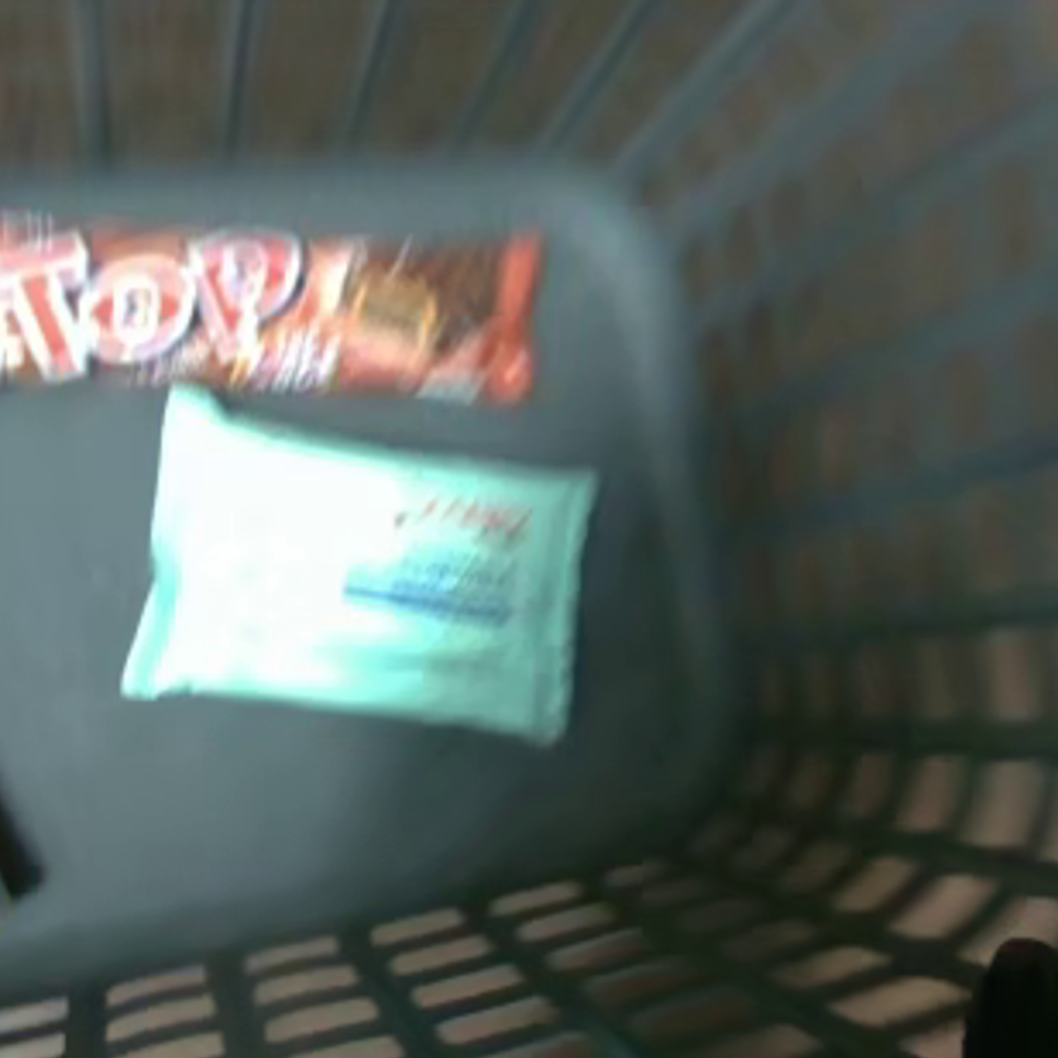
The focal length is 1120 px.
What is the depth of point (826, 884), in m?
0.289
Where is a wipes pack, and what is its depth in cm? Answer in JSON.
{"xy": [365, 568], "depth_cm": 31.6}
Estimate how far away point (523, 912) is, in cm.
30.8
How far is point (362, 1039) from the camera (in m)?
0.244
